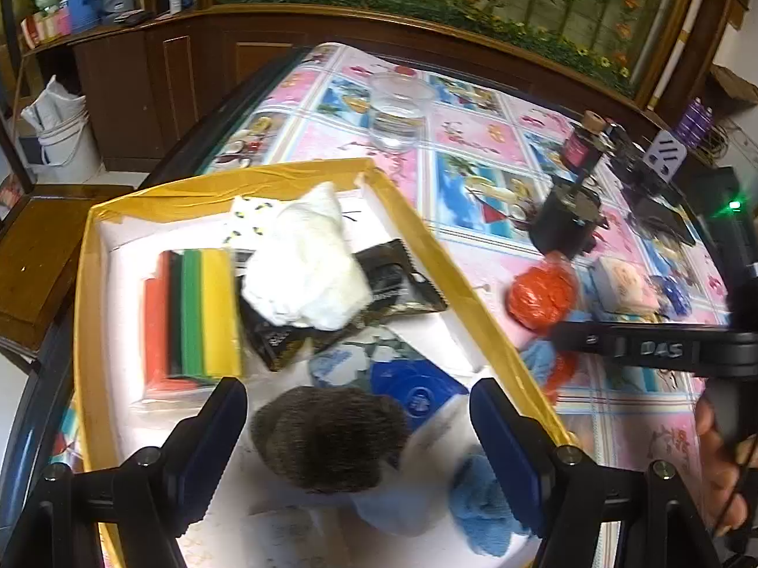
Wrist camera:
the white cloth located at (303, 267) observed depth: 18 centimeters
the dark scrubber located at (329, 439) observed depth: 13 centimeters
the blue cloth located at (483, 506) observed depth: 14 centimeters
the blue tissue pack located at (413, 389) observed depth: 17 centimeters
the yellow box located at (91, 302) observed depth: 17 centimeters
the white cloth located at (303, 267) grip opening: 6 centimeters
